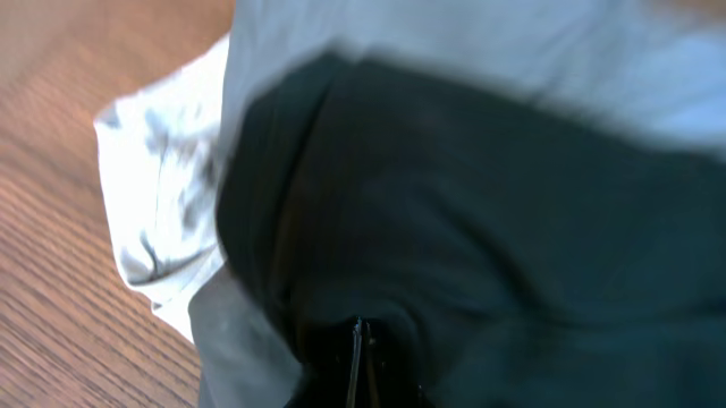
> Given the spot at pixel (141, 25) and the spot at pixel (138, 382), return the one closer to the camera.
The spot at pixel (138, 382) sits closer.
